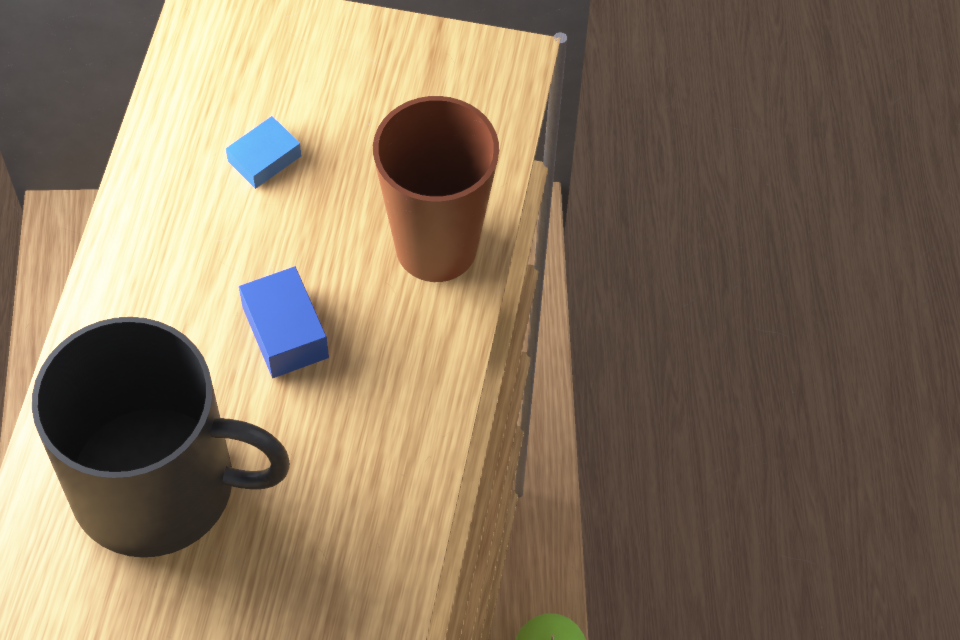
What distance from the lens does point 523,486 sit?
1.782 m

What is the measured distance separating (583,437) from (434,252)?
184.0cm

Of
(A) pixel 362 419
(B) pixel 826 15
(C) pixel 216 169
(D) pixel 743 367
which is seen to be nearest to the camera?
(A) pixel 362 419

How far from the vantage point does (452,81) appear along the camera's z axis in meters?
1.158

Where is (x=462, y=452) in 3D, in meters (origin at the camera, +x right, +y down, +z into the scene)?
(-0.010, 0.073, 1.039)

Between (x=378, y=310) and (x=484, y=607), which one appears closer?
(x=378, y=310)

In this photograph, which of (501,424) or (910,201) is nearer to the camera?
(501,424)

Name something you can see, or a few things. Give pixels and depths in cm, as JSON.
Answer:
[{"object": "cup", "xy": [436, 165], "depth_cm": 107.2}, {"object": "block", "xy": [263, 152], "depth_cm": 111.4}]

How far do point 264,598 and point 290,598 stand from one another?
0.014 meters

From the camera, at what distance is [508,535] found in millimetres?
1773

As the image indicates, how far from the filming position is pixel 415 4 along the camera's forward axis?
170.3 cm

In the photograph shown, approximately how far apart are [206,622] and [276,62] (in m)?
0.361

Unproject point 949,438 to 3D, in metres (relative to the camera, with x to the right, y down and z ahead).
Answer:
(0.715, 0.181, 2.882)

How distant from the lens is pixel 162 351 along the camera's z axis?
979 millimetres

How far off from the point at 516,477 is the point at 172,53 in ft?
2.332

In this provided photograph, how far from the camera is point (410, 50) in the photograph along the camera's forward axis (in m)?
1.169

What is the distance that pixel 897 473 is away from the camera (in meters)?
2.852

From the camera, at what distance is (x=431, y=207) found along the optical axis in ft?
3.285
